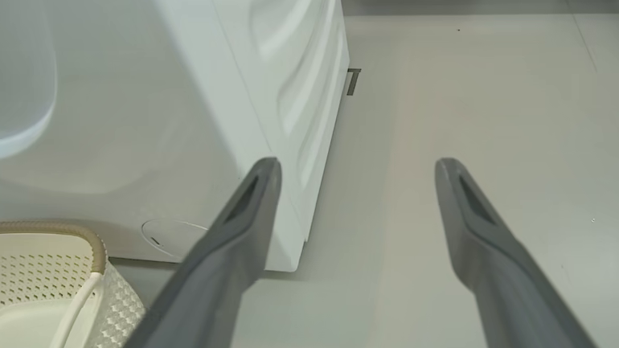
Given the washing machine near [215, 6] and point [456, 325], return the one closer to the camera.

The washing machine near [215, 6].

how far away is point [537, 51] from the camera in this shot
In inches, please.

29.0 in.

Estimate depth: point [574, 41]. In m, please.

0.735 m.

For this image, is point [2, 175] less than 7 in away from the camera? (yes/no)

No.

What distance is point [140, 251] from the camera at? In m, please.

0.512 m.

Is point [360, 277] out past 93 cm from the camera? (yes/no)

No.

